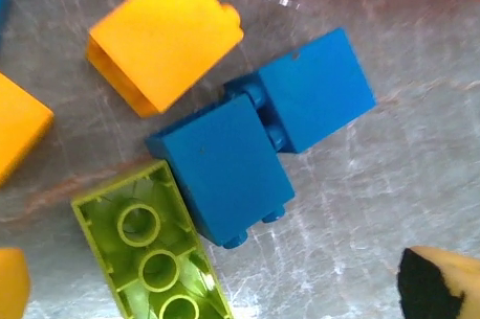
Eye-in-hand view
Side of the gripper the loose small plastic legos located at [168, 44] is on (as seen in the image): left
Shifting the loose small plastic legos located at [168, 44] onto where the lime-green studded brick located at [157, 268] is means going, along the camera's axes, 0.5 centimeters left, 7.3 centimeters down and 1.2 centimeters forward.
